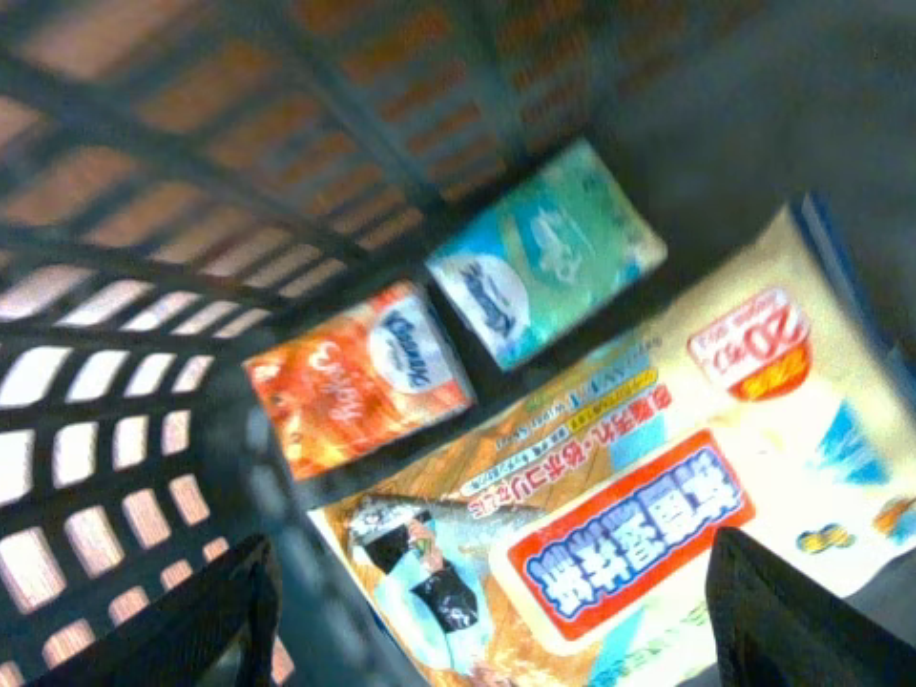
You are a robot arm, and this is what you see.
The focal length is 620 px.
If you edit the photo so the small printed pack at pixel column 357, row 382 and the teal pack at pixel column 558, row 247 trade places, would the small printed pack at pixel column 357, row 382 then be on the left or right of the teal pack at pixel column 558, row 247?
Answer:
right
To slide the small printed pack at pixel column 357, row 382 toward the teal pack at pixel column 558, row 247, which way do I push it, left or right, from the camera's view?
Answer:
right
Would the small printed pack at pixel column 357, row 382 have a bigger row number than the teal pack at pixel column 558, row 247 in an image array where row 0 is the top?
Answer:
yes
